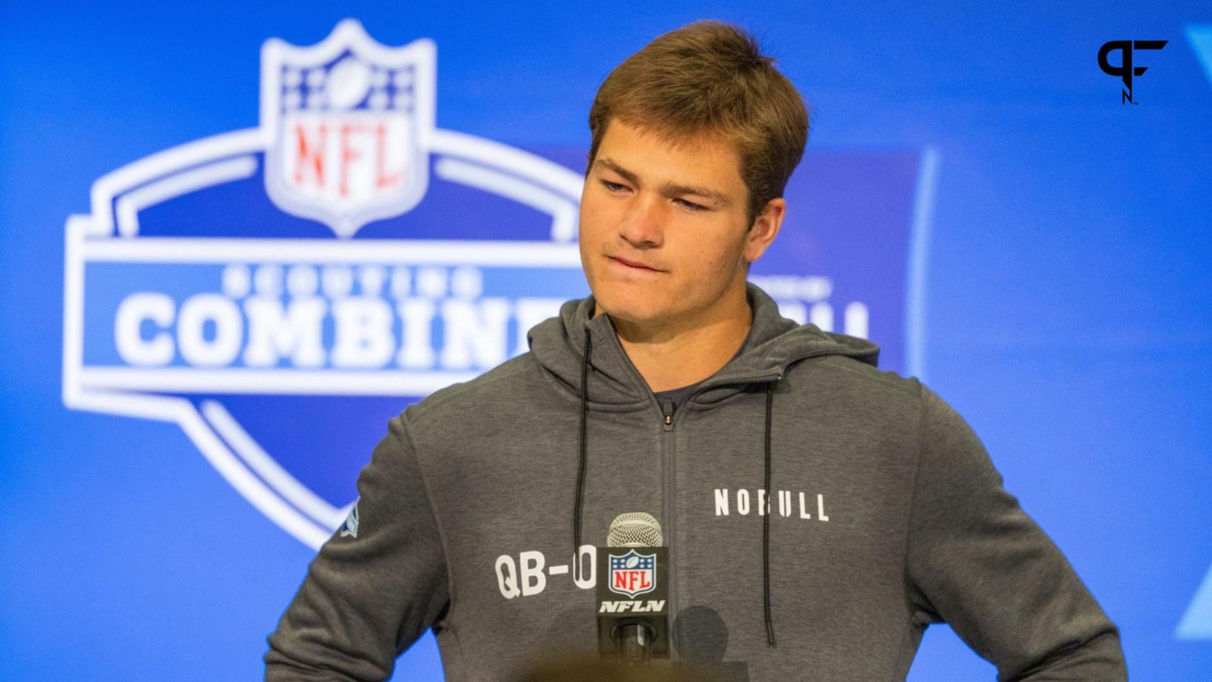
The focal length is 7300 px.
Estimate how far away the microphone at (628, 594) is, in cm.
638.7
